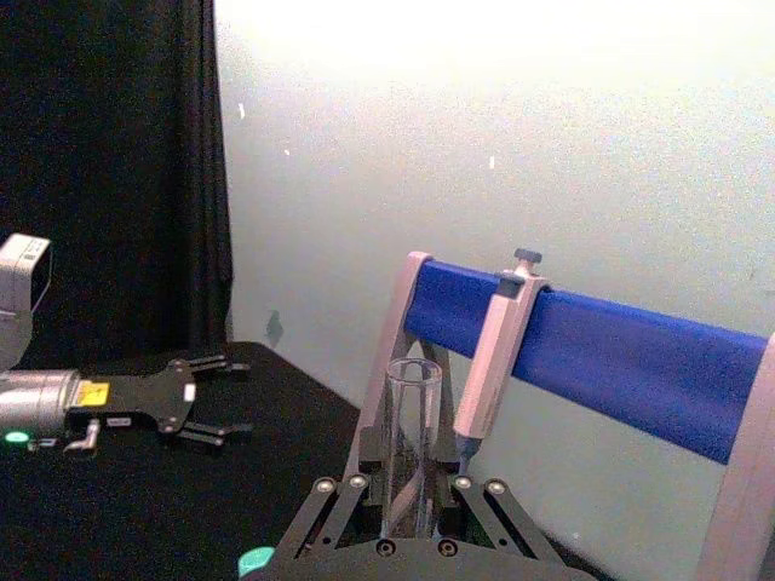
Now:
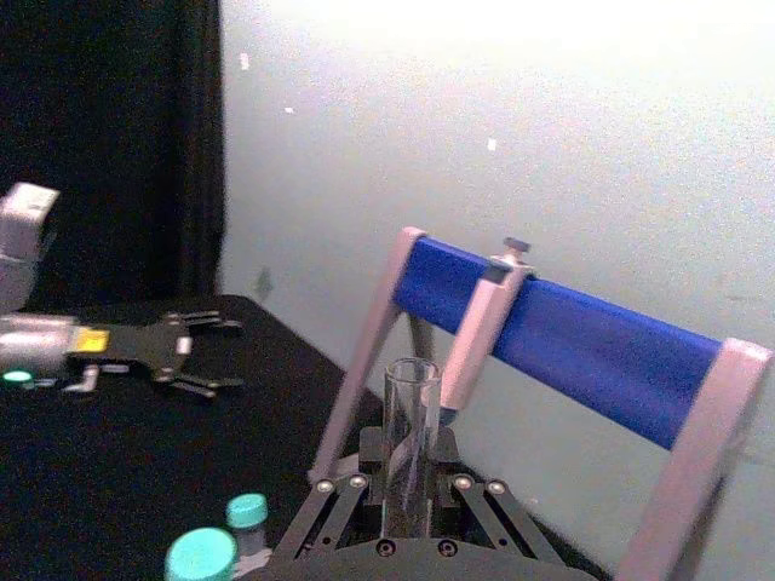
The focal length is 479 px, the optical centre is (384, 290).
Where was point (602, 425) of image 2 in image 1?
[639, 447]
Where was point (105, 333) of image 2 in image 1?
[107, 385]
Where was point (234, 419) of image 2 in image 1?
[244, 467]
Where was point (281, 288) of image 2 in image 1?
[291, 331]
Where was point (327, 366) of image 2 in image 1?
[341, 405]
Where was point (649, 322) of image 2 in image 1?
[682, 323]
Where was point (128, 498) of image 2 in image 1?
[131, 559]
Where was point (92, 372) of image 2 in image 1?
[94, 427]
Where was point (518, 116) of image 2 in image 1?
[517, 131]
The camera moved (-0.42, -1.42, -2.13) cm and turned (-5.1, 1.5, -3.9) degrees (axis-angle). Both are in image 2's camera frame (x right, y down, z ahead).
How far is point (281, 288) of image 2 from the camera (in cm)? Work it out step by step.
In image 1: (291, 331)
Lens distortion: small
Corrected for the turn = (291, 331) rotated by (5.1, -1.5, 3.9) degrees = (277, 282)
Disparity in y = 282 - 288 = -6 px, too small to triangulate
Depth by eye ~ 88.3 cm
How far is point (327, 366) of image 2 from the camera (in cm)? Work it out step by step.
In image 1: (341, 405)
Lens distortion: small
Corrected for the turn = (341, 405) rotated by (5.1, -1.5, 3.9) degrees = (323, 357)
Disparity in y = 357 - 366 = -9 px, too small to triangulate
Depth by eye ~ 74.7 cm
